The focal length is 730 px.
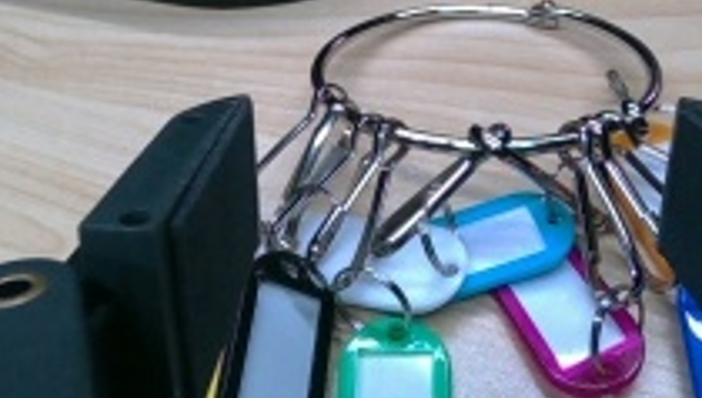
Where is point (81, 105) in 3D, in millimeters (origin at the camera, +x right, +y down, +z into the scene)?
(-78, -28, 215)

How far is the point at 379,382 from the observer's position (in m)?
0.142

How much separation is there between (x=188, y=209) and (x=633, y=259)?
0.096 meters

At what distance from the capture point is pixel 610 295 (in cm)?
13.9

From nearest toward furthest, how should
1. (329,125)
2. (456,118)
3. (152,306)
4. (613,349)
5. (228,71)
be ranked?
(152,306) → (613,349) → (329,125) → (456,118) → (228,71)

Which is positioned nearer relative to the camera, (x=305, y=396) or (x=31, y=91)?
(x=305, y=396)

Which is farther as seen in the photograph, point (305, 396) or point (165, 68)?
point (165, 68)

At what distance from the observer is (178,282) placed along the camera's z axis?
7.5 centimetres

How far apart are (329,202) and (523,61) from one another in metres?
0.076

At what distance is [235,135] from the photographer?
92mm

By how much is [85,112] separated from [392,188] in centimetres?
9.6

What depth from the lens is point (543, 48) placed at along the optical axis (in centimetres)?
20.5

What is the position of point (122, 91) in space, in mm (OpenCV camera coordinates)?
(-67, -32, 217)

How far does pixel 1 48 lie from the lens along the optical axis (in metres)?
0.239

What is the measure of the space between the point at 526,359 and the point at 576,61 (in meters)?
0.093

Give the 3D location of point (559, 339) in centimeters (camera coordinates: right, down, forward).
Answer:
(4.1, 2.7, 14.3)

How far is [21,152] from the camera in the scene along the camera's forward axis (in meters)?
0.205

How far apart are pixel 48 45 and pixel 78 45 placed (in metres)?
0.010

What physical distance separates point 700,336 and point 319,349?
74 millimetres

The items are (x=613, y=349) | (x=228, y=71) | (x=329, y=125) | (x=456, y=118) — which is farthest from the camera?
(x=228, y=71)

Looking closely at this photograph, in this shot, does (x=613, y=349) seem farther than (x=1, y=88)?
No

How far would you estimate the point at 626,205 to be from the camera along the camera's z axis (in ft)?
0.489

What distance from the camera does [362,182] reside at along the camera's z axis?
15.3 centimetres
